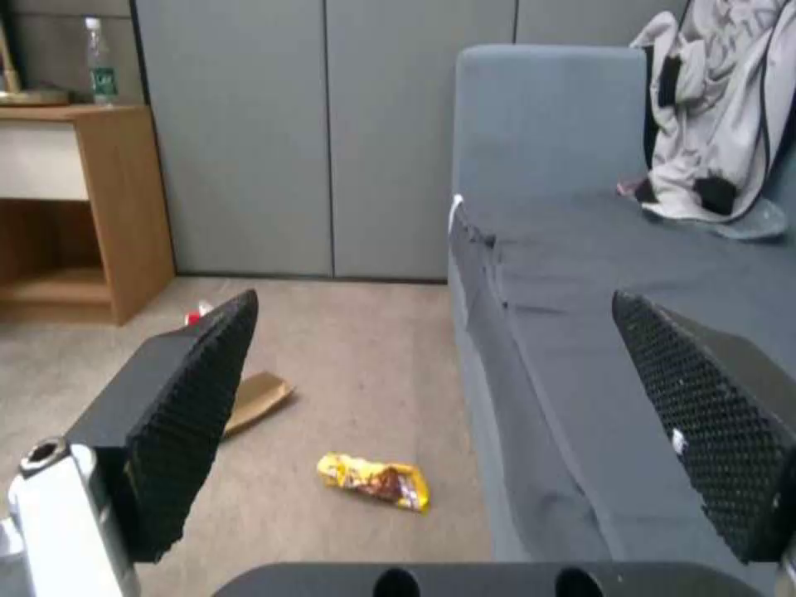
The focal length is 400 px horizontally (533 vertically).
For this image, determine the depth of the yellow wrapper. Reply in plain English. The yellow wrapper lies at roughly 0.699 meters from the camera.
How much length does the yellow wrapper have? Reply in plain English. The longest measurement of the yellow wrapper is around 0.203 meters.
